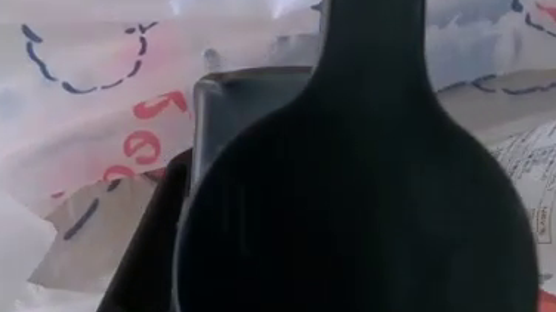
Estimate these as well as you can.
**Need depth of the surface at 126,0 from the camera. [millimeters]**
Somewhere near 130 millimeters.

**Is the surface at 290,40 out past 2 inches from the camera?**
yes

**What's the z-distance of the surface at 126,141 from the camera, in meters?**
Maybe 0.143 meters.

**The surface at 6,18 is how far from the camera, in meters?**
0.119 meters, roughly.

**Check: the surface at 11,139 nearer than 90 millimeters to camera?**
no

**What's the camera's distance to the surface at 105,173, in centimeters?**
About 14.3 centimeters.

